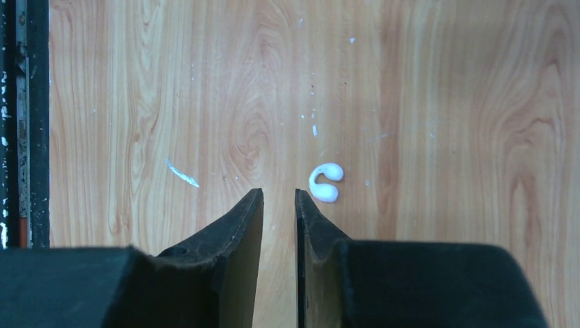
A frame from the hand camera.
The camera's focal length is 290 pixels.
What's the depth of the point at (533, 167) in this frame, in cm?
20.4 cm from the camera.

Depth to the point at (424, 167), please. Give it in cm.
Looks like 21.1 cm.

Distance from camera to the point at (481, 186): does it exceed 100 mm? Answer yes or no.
Yes.

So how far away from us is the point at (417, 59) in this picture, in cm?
20.8 cm.

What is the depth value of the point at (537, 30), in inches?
Around 7.9 in.

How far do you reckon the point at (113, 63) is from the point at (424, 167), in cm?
24.8 cm

